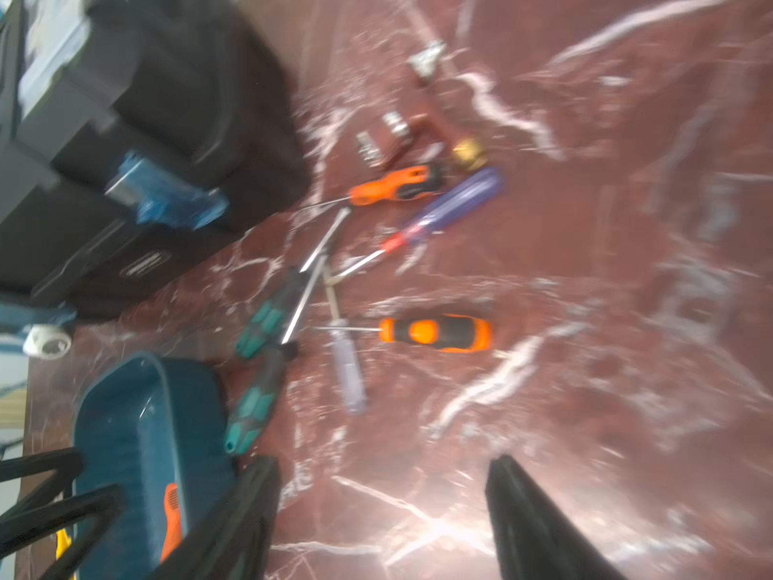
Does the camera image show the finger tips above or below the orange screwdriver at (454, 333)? below
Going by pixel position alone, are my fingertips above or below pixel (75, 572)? above
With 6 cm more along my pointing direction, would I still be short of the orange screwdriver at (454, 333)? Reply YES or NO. YES
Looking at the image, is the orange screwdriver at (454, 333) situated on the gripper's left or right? right
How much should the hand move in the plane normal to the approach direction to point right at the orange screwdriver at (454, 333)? right by 5.0 cm, down by 4.1 cm
